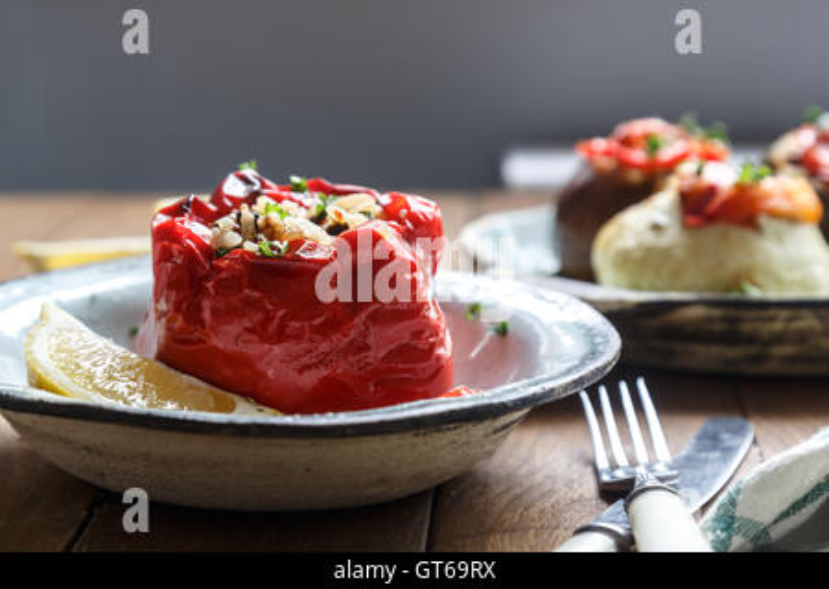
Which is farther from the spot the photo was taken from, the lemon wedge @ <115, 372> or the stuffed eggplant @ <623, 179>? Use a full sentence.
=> Looking at the lemon wedge @ <115, 372> and the stuffed eggplant @ <623, 179>, the one further back is the stuffed eggplant.
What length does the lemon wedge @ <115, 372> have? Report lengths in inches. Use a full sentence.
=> At full length, the lemon wedge @ <115, 372> measures close to 2.8 in.
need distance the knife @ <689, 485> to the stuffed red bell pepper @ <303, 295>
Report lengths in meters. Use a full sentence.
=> The 3D distance between the knife @ <689, 485> and the stuffed red bell pepper @ <303, 295> comes to 0.121 m.
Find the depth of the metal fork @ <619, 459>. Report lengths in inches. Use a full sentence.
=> The distance from the camera to the metal fork @ <619, 459> is 20.4 in.
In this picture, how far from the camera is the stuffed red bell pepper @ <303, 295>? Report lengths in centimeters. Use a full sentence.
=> The distance between the lens and the stuffed red bell pepper @ <303, 295> is 48.9 cm.
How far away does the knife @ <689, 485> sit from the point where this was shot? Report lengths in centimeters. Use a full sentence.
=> The camera sees the knife @ <689, 485> at a depth of 50.6 cm.
